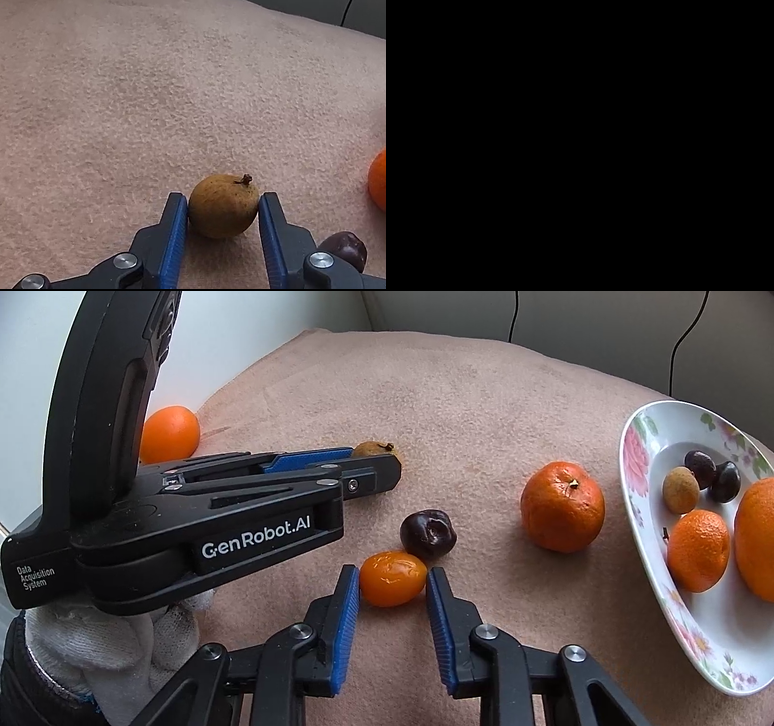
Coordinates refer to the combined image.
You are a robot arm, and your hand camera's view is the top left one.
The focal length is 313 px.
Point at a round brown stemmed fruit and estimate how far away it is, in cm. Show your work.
Location: (223, 204)
Endpoints: (224, 173), (224, 239)
Size in pixels = 239 - 173 = 66 px
True size ~ 2.6 cm
Distance from the camera = focal length * true size / size in pixels = 313 * 2.6 / 66 = 12.3 cm
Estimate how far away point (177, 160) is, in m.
0.143
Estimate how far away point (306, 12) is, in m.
0.420
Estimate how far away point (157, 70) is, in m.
0.176
